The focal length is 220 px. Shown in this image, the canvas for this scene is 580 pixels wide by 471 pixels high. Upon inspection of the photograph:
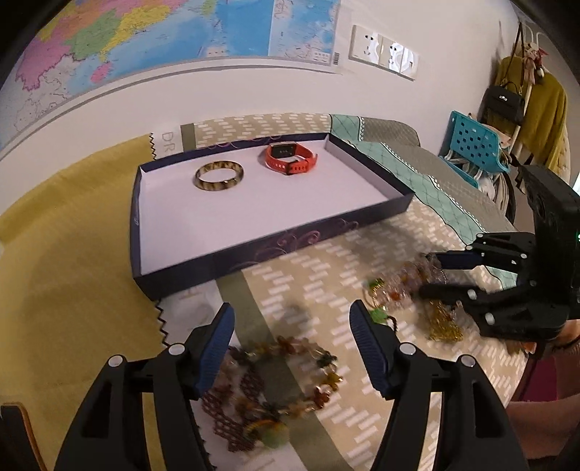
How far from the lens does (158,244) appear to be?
179 mm

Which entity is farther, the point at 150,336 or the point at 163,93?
the point at 163,93

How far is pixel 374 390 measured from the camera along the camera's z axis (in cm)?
12.0

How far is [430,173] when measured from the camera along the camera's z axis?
358 millimetres

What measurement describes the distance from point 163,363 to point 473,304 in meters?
0.192

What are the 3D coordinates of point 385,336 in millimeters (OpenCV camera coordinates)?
(40, 36, 83)

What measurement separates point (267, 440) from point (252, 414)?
1.8cm

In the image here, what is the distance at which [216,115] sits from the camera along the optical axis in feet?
1.025

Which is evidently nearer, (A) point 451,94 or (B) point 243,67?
(B) point 243,67

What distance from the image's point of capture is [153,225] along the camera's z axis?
192 mm

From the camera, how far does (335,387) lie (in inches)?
4.66

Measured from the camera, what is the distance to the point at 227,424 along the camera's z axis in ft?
0.313

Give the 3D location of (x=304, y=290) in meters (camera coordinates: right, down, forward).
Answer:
(0.011, 0.030, 0.170)

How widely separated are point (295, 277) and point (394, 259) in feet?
0.333

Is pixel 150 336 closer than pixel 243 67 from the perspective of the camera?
Yes

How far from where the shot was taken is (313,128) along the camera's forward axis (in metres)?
0.394

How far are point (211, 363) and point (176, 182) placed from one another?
23.5 centimetres

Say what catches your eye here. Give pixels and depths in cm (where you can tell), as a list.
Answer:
- orange-red smartwatch (291, 158)
- wall (254, 94): 31.6 cm
- tortoiseshell bangle (218, 175)
- blue chair (475, 145)
- brown bead necklace (290, 384)
- dark blue tray (276, 250): 17.8 cm
